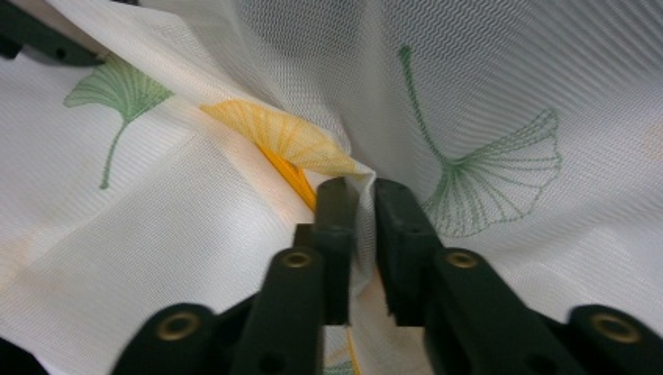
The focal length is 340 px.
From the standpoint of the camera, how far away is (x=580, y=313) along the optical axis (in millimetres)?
57

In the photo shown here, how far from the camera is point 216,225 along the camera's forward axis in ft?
0.35

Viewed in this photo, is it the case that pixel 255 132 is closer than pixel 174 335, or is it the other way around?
pixel 174 335

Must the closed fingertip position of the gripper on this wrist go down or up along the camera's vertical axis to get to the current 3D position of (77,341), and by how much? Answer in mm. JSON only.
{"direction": "down", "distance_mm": 39}

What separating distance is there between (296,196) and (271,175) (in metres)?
0.01

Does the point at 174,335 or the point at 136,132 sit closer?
the point at 174,335

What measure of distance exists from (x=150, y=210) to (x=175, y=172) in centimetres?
1.4

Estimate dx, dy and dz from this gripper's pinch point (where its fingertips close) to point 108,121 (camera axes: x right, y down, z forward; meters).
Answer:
(-0.083, -0.029, 0.000)

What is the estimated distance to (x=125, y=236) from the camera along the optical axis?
4.11 inches

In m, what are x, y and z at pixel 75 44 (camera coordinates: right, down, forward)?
(-0.080, -0.045, 0.106)

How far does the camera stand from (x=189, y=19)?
0.354 feet

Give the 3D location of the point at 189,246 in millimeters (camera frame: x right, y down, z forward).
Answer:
(-44, 18, 105)

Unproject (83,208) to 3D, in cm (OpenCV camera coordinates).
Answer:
(-7.9, 0.7, 10.8)

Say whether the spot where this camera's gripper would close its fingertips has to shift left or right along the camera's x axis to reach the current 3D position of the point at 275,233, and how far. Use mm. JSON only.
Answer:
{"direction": "left", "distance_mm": 26}

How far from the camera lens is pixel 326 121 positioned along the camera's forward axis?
100mm

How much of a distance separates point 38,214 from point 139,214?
34 mm

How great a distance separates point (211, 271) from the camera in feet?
0.34

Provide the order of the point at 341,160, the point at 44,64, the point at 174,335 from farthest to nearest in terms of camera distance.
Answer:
1. the point at 44,64
2. the point at 341,160
3. the point at 174,335

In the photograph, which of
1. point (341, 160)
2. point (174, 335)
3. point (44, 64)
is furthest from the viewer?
point (44, 64)

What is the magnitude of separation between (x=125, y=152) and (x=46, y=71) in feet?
0.17

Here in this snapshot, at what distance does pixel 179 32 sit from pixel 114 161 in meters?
0.05

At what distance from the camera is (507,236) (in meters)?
0.11

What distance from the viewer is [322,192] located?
9.2 cm

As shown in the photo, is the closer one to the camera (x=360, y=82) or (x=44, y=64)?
(x=360, y=82)

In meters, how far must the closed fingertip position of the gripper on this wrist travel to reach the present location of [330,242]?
0.04

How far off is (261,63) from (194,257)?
0.206ft

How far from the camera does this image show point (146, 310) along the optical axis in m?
0.10
